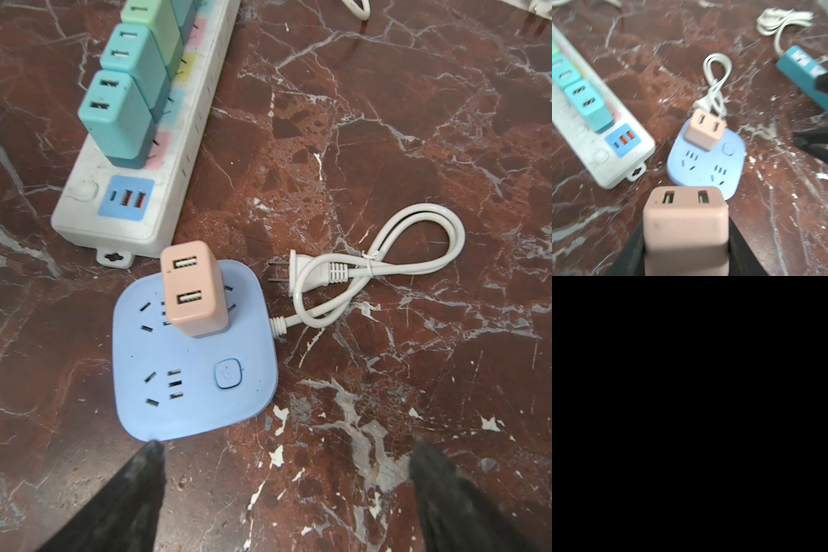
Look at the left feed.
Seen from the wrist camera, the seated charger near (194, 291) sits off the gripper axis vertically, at 1.0 centimetres up.
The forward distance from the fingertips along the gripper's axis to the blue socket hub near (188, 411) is 6.9 centimetres.
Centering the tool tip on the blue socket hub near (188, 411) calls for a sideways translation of 5.4 centimetres to the left.
